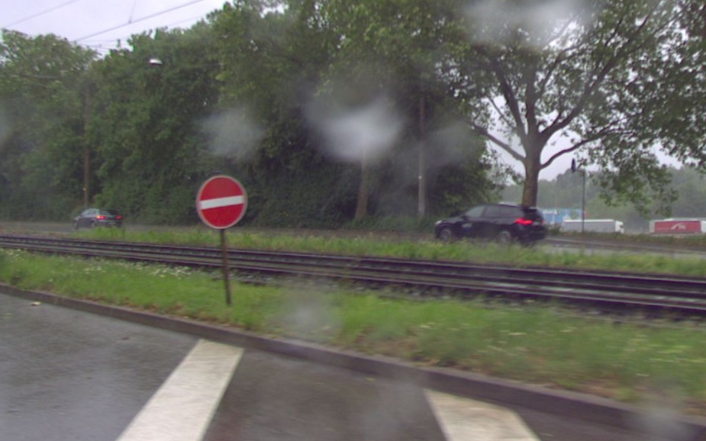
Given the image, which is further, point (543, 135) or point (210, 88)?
point (210, 88)

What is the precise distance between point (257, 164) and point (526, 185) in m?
16.7

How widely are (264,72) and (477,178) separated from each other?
13313 mm

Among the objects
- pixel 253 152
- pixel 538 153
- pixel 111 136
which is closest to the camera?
pixel 538 153

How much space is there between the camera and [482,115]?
4592cm

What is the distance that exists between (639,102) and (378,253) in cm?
1813

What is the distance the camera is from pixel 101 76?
75.6 meters

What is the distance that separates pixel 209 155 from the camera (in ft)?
182

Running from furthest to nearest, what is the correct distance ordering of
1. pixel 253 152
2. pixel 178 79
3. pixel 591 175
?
1. pixel 178 79
2. pixel 253 152
3. pixel 591 175

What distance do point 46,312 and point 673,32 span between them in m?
32.8

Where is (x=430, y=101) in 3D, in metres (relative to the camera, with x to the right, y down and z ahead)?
(4.65, -6.82, 44.74)

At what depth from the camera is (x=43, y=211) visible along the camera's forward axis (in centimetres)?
7604

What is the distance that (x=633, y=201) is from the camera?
4023 cm

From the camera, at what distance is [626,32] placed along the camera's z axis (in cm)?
3331

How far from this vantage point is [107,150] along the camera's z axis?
2750 inches

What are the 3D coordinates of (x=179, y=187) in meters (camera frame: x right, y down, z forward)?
(-12.24, -2.40, 58.53)

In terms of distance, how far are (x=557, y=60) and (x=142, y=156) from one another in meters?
33.5

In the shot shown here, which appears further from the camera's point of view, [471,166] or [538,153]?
[471,166]

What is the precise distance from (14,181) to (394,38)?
58.9 meters

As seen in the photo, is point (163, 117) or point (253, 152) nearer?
point (253, 152)

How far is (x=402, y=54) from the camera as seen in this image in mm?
28952

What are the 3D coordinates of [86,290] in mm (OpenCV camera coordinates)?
(-3571, 915, 11357)

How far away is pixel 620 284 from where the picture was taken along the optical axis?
12.7 m
